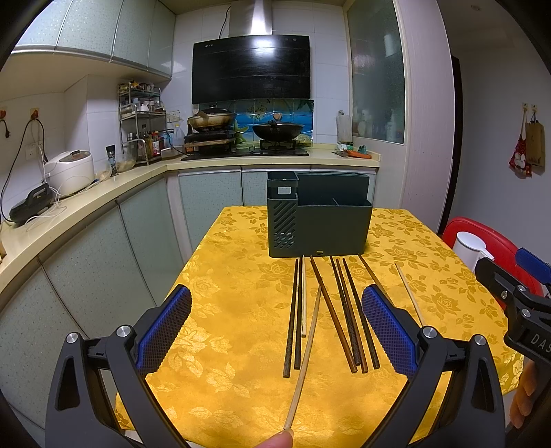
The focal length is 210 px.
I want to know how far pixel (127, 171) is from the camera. 998 millimeters
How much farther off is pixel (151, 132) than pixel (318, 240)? 829 millimeters
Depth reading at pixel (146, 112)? 1073 millimeters
